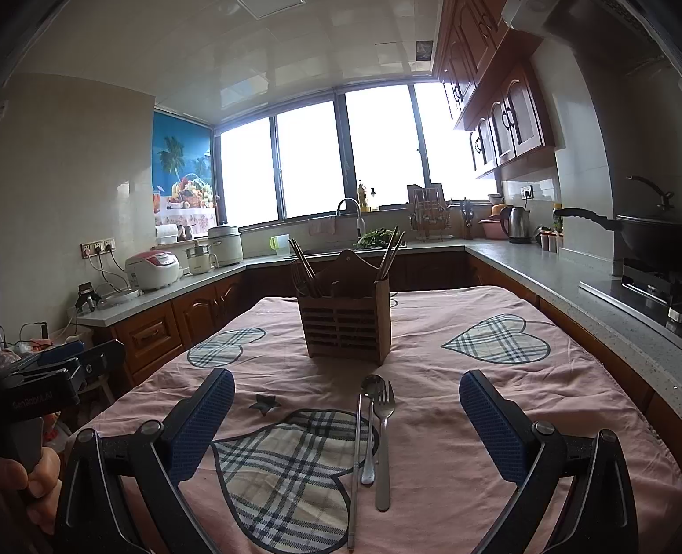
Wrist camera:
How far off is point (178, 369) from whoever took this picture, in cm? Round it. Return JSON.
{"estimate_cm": 44}
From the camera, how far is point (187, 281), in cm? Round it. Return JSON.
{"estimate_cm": 140}
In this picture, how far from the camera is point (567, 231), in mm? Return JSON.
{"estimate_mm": 777}
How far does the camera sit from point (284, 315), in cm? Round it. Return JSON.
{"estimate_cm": 74}
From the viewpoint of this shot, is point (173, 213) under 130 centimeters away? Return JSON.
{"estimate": false}
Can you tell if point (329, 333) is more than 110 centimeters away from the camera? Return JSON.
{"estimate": false}
